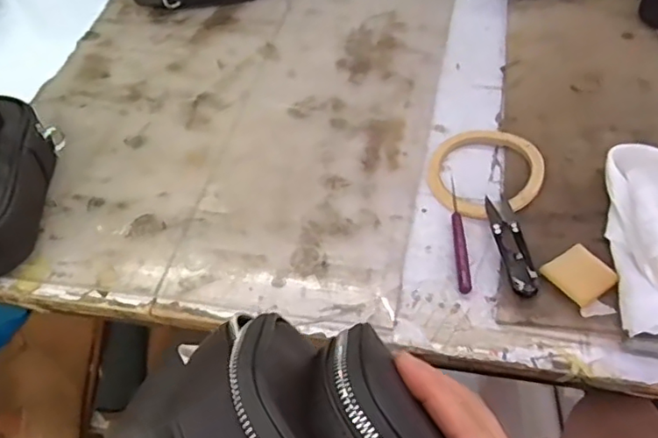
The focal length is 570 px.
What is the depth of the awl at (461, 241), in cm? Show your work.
Opposite edges: (451, 173), (466, 294)
True size ~ 9.6 cm
Apparent size = sqrt((466 - 451)**2 + (294 - 173)**2) = 122 px
Depth = focal length * true size / apparent size = 570 * 9.6 / 122 = 44.9 cm
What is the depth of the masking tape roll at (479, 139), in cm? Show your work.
Opposite edges: (427, 173), (545, 173)
True size ~ 9.9 cm
Apparent size = 545 - 427 = 118 px
Depth = focal length * true size / apparent size = 570 * 9.9 / 118 = 47.8 cm
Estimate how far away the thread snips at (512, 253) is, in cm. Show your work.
Opposite edges: (490, 199), (527, 297)
True size ~ 7.9 cm
Apparent size = sqrt((527 - 490)**2 + (297 - 199)**2) = 105 px
Depth = focal length * true size / apparent size = 570 * 7.9 / 105 = 42.9 cm
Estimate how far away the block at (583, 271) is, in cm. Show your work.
Opposite edges: (558, 255), (604, 294)
True size ~ 4.3 cm
Apparent size = sqrt((604 - 558)**2 + (294 - 255)**2) = 60 px
Depth = focal length * true size / apparent size = 570 * 4.3 / 60 = 40.9 cm
